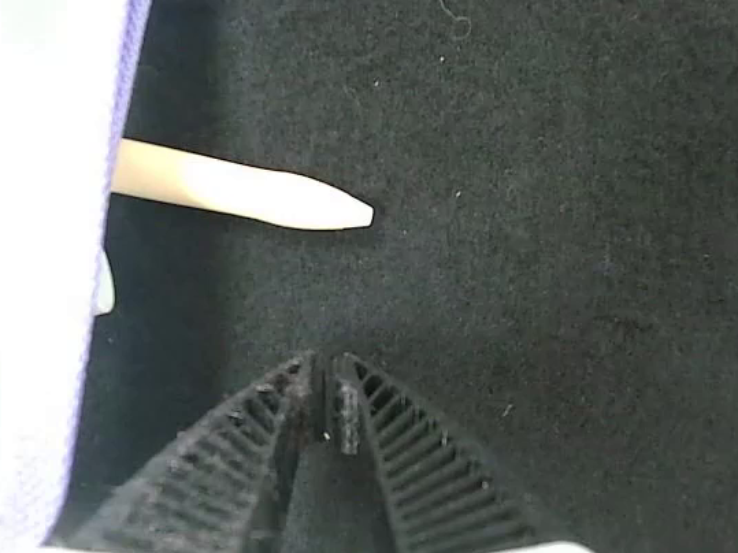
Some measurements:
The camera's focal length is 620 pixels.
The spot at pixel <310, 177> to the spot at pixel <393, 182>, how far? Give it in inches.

1 inch

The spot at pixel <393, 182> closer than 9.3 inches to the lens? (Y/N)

Y

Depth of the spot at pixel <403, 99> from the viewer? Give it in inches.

7 inches

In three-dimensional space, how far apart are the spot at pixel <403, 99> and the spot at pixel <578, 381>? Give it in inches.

4 inches

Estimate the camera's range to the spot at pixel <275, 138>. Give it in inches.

7 inches

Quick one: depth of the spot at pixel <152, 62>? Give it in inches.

7 inches

